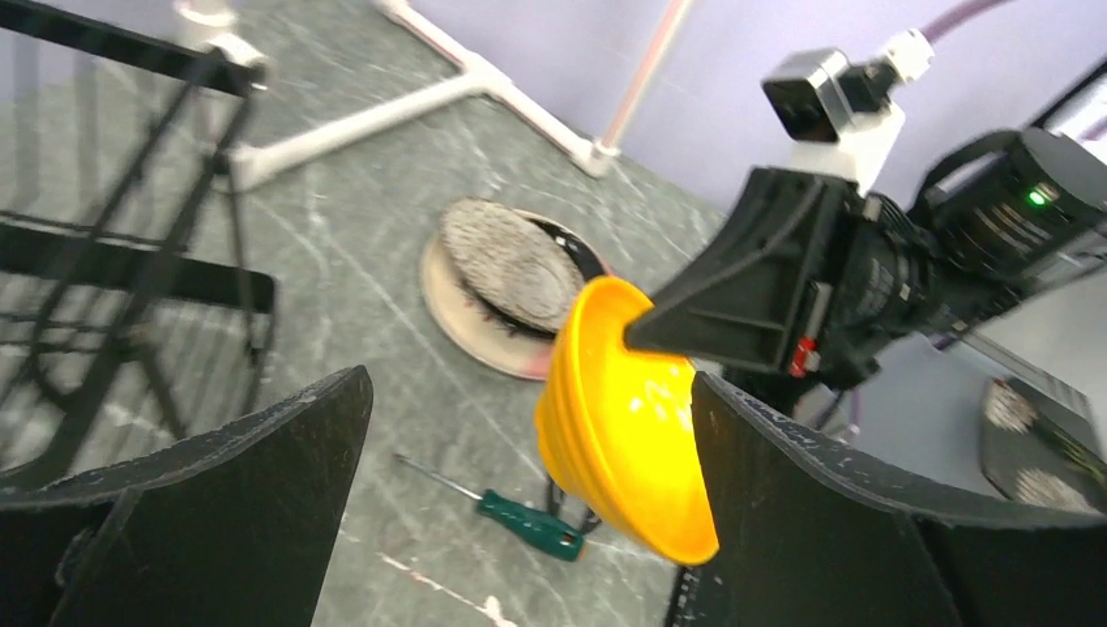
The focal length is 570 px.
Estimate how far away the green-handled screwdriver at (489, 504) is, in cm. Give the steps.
Actual span: about 15.8 cm
Edges: (395, 457), (581, 550)
Apparent span = sqrt((581 - 395)^2 + (550 - 457)^2) = 208 px
Distance = focal length * actual span / apparent span = 570 * 15.8 / 208 = 43.3 cm
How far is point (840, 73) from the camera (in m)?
0.27
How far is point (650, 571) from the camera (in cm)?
45.5
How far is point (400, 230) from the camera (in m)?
0.57
